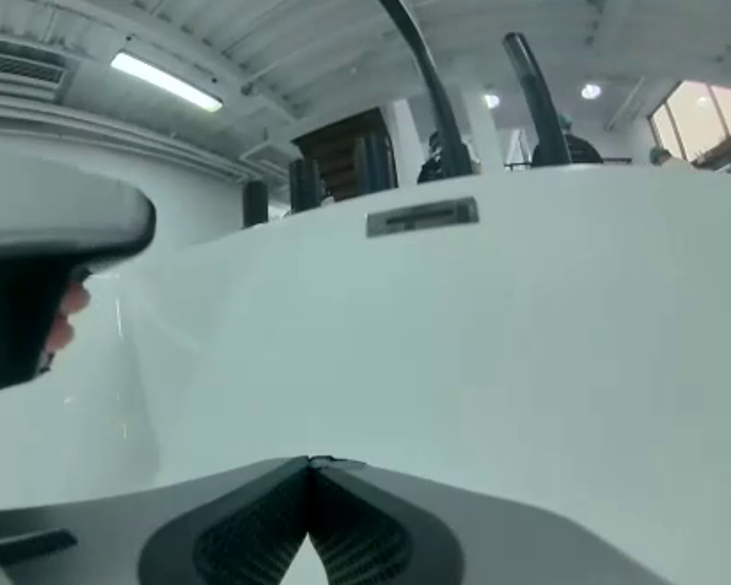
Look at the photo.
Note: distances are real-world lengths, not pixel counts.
<question>Give an estimate of the distance between pixel column 499, row 190 and pixel column 227, row 160. Use a full sentence.</question>
<answer>Pixel column 499, row 190 and pixel column 227, row 160 are 418.3 cm apart.</answer>
<question>Give an estimate of the distance between pixel column 281, row 440 and pixel column 91, row 362. Use a full sentence.</question>
<answer>Pixel column 281, row 440 and pixel column 91, row 362 are 47.8 cm apart.</answer>
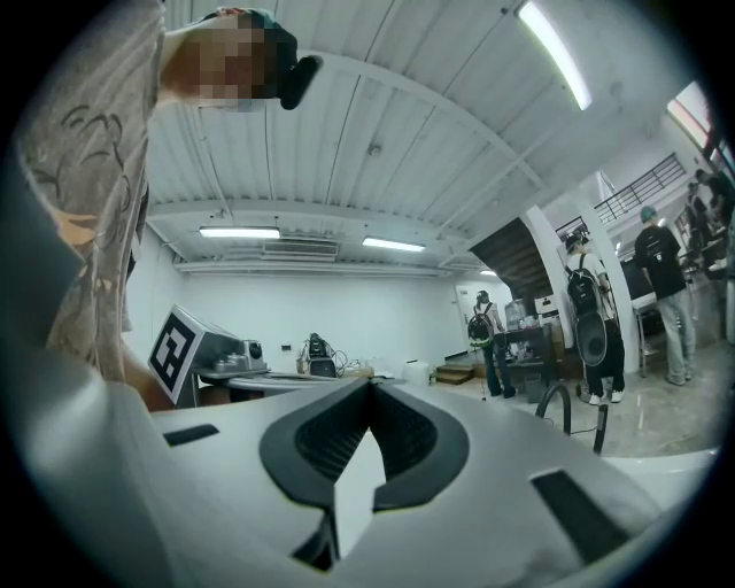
<question>Give an estimate of the distance between pixel column 394, row 152 and pixel column 482, row 214. Use a full sentence.</question>
<answer>Pixel column 394, row 152 and pixel column 482, row 214 are 205.0 cm apart.</answer>
<question>Give an estimate of the distance between pixel column 397, row 374 and pixel column 281, row 213. Use a full sentence.</question>
<answer>Pixel column 397, row 374 and pixel column 281, row 213 are 357.5 cm apart.</answer>
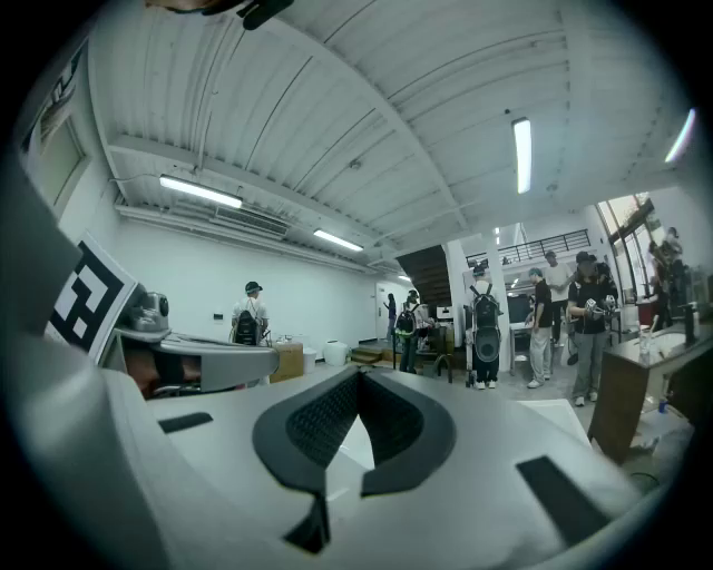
<question>Give an estimate of the distance between pixel column 407, row 178 and pixel column 212, row 317. Use a full sentence.</question>
<answer>Pixel column 407, row 178 and pixel column 212, row 317 are 387.7 cm apart.</answer>
<question>Give an estimate of the distance between pixel column 429, row 213 and pixel column 292, row 306. Use a full sentence.</question>
<answer>Pixel column 429, row 213 and pixel column 292, row 306 are 338.9 cm apart.</answer>
